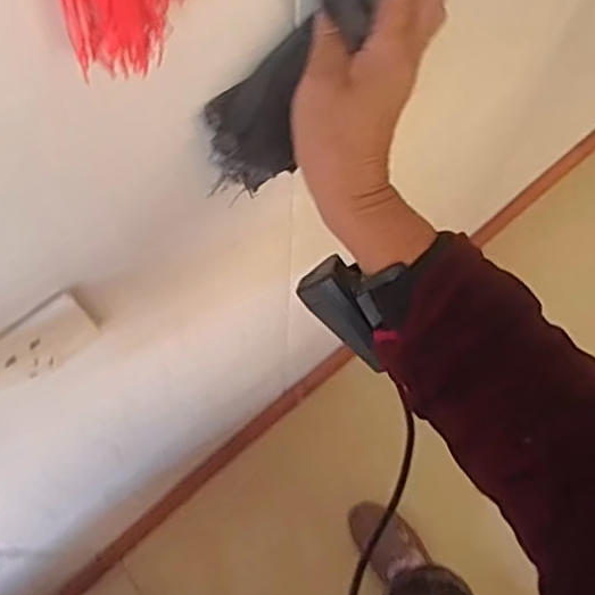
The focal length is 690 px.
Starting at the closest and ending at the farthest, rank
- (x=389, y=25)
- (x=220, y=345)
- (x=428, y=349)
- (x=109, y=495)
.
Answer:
(x=389, y=25) → (x=428, y=349) → (x=220, y=345) → (x=109, y=495)

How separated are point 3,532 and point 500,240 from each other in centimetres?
126.2

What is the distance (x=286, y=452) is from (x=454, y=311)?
6.275ft

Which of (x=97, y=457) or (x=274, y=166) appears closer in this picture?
(x=274, y=166)

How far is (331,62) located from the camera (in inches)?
13.50

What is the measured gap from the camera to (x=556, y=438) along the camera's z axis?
339 millimetres

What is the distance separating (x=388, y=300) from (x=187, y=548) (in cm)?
196.1

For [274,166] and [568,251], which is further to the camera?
[568,251]

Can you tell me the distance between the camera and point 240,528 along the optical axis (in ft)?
7.218

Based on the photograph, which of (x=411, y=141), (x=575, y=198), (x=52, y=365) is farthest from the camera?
(x=575, y=198)

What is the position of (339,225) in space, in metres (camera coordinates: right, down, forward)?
(0.023, -0.040, 0.381)

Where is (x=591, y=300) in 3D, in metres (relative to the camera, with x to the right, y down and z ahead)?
(0.674, -0.002, 1.667)

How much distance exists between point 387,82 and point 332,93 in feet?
0.100

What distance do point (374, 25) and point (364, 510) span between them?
1058 millimetres

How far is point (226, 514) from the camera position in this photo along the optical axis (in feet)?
7.215

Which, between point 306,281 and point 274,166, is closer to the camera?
point 274,166

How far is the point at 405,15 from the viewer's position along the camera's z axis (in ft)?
1.115

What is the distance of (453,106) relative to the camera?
0.993 meters

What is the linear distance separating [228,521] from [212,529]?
2.04 inches

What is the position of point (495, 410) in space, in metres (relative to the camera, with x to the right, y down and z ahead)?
(0.096, 0.052, 0.359)

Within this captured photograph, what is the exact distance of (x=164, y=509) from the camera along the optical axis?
48.40 inches

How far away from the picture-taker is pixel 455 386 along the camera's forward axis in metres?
0.367

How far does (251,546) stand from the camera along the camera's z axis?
86.45 inches
